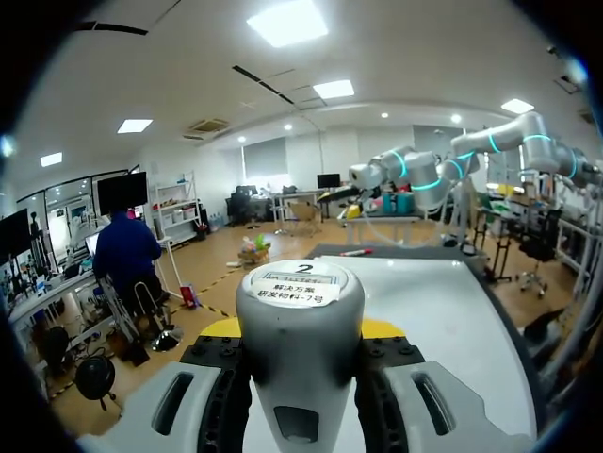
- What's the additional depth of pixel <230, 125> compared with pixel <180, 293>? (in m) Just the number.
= 1.82
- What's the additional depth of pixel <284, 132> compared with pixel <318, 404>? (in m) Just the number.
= 4.79
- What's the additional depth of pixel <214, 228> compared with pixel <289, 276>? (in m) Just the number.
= 4.95
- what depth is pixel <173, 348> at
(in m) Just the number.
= 1.14
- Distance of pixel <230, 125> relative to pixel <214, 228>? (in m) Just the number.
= 2.74
